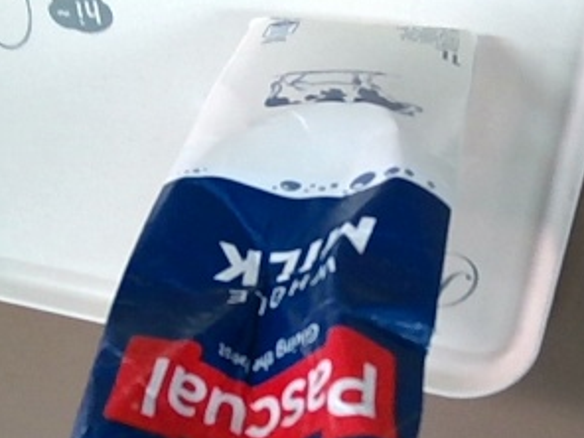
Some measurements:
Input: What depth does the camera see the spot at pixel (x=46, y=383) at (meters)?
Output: Maybe 0.405 meters.
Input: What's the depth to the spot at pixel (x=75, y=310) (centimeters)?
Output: Around 37.1 centimeters.
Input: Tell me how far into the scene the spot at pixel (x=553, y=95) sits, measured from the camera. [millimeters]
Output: 269 millimeters or so.
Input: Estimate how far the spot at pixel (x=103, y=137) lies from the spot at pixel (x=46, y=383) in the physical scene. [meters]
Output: Estimated: 0.152 meters.
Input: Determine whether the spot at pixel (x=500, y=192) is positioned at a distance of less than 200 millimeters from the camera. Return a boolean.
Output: false
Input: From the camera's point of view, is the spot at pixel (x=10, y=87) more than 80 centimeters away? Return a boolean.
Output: false
